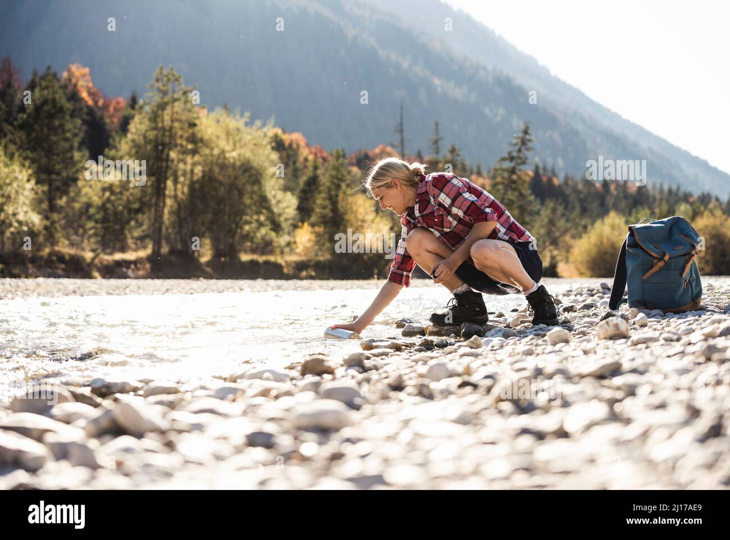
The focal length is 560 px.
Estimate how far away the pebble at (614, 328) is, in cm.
337.9
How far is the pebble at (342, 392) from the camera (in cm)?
249.2
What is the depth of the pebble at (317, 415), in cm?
212.5
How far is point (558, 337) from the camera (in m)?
3.414
